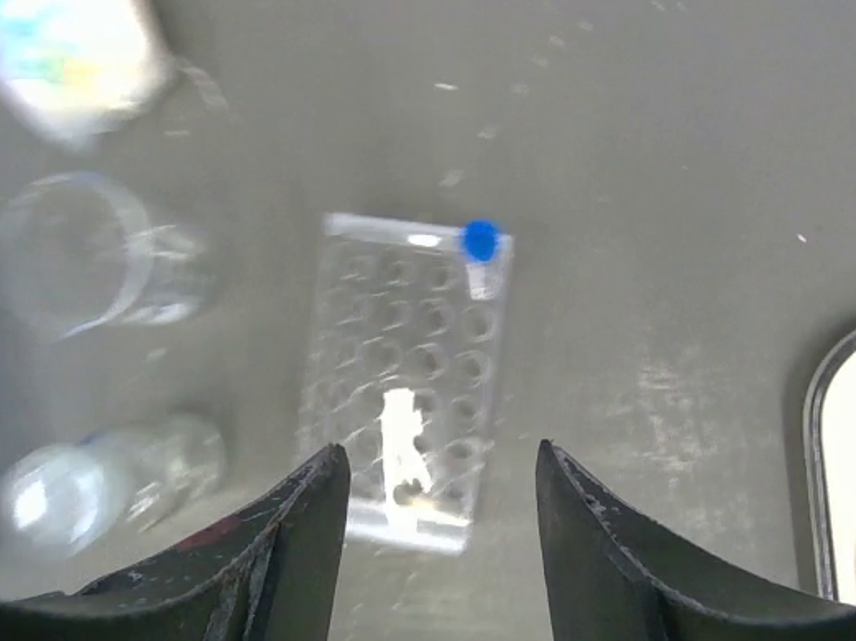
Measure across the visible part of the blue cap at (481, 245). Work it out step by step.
True size ≈ 1.3 cm
Opposite edges: (481, 221), (481, 262)
Size in the image = 262 − 221 = 41 px
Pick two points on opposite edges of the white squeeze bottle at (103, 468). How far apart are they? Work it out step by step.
True size ≈ 3.5 cm
Opposite edges: (94, 435), (118, 524)
Size in the image = √((118 − 94)² + (524 − 435)²) = 92 px
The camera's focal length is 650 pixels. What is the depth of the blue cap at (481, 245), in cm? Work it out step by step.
Depth = focal length × true size ÷ size in the image = 650 × 1.3 ÷ 41 = 20.6 cm
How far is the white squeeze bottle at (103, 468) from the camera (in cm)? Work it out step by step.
Depth = focal length × true size ÷ size in the image = 650 × 3.5 ÷ 92 = 24.7 cm
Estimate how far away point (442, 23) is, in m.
0.292
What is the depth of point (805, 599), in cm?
7.2
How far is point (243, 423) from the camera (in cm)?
30.9
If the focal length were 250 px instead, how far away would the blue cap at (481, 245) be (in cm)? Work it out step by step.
Depth = focal length × true size ÷ size in the image = 250 × 1.3 ÷ 41 = 7.9 cm
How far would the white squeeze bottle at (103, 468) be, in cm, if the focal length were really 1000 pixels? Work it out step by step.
Depth = focal length × true size ÷ size in the image = 1000 × 3.5 ÷ 92 = 38.0 cm
